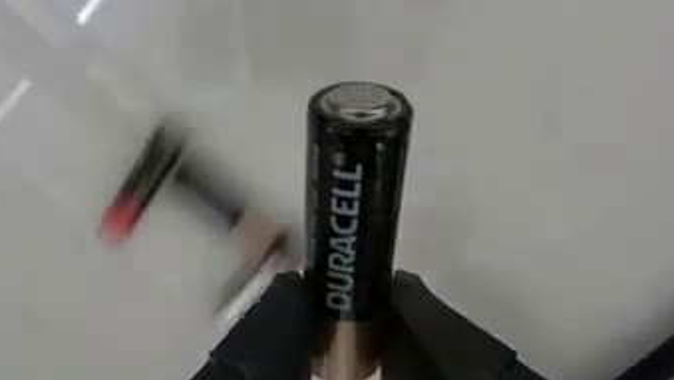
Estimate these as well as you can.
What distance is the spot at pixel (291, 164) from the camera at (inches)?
It's 10.6 in away.

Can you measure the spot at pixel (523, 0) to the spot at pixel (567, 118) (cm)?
Somewhere around 5.1 cm.

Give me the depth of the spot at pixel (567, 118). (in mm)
Somewhere near 268 mm.

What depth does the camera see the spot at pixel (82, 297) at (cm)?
Approximately 28.5 cm.

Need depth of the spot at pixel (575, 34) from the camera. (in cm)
Roughly 25.7 cm from the viewpoint.

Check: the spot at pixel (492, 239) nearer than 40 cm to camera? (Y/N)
Y

